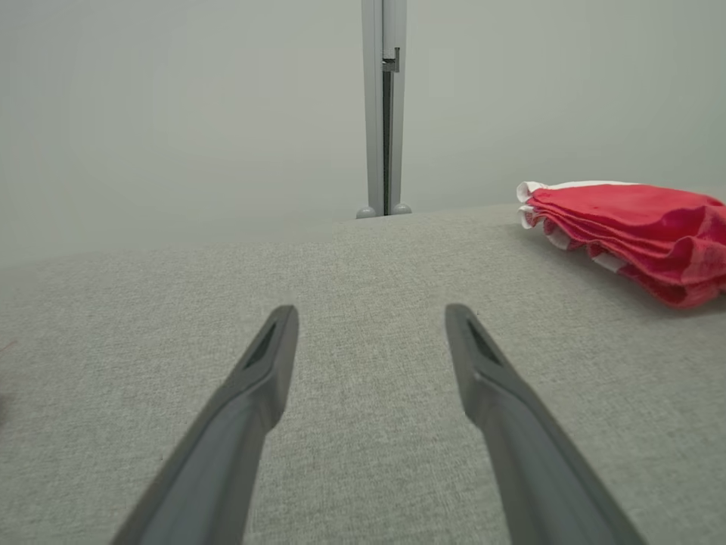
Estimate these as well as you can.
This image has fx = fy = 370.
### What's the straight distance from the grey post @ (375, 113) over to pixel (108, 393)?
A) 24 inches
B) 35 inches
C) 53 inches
A

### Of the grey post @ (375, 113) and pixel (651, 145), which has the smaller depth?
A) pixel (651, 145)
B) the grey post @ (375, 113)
B

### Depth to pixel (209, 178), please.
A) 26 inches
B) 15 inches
A

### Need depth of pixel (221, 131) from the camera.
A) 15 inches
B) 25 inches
B

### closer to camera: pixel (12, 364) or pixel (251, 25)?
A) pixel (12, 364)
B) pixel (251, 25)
A

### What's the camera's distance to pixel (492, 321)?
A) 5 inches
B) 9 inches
B

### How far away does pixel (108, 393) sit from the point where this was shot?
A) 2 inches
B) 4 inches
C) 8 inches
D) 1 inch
C

